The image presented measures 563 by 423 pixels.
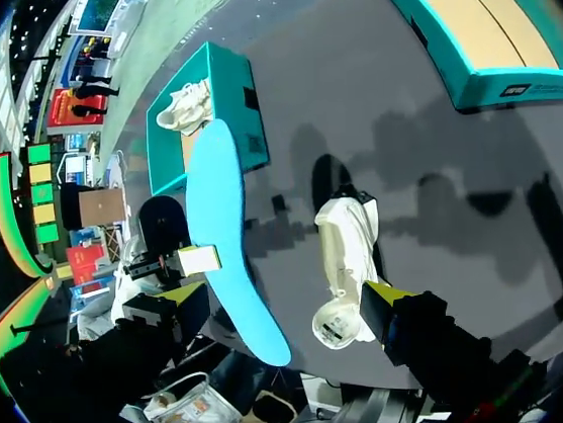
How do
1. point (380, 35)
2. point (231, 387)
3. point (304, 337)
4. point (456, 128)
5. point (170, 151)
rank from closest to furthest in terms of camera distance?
point (456, 128)
point (380, 35)
point (304, 337)
point (170, 151)
point (231, 387)

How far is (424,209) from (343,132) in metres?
0.202

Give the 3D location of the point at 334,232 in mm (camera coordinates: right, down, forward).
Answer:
(80, 32, 321)

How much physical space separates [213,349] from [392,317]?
7.677 feet

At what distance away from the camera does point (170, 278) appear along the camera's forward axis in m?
0.224

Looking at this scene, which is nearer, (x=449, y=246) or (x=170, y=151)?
(x=449, y=246)

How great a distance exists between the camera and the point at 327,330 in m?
0.272

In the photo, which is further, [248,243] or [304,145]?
[248,243]

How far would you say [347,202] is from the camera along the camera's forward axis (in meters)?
0.306

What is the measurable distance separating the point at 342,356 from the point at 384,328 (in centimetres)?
48.3

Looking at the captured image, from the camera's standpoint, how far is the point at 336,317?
295mm

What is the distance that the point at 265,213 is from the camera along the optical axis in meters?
0.503

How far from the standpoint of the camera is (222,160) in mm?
173

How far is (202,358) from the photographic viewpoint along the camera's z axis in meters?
1.680

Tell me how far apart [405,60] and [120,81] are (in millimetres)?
6249

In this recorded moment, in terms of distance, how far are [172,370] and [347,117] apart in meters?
2.303

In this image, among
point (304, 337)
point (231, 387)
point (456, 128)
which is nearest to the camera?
point (456, 128)

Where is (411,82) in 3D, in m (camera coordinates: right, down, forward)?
(0.227, -0.224, 0.272)

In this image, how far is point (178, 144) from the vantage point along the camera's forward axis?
66.5 cm

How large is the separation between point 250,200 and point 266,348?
0.383 m

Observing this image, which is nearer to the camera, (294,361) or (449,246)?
(449,246)

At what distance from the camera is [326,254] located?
1.086 ft

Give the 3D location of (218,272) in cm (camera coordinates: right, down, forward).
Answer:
(-5.7, 5.6, 18.3)
